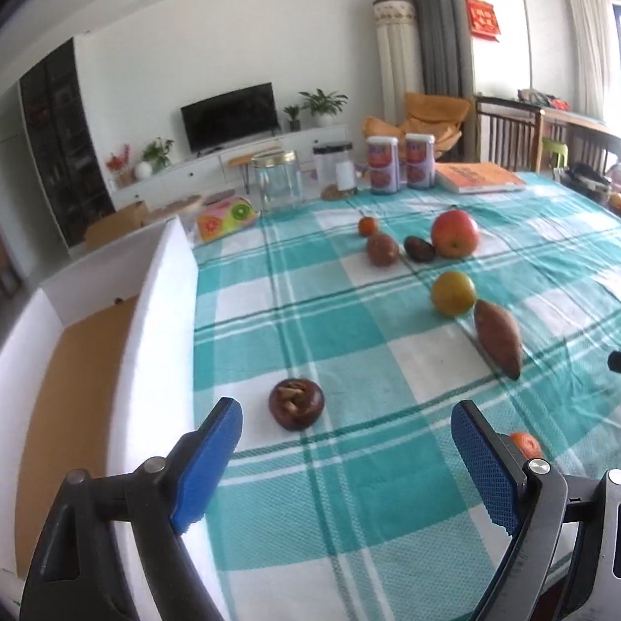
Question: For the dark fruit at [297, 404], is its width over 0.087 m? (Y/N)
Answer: N

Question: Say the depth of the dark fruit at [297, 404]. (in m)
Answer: That's 0.232 m.

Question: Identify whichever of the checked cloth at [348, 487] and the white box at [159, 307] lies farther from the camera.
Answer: It's the white box.

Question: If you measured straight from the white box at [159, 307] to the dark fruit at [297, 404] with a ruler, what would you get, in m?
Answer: Estimated: 0.158 m.

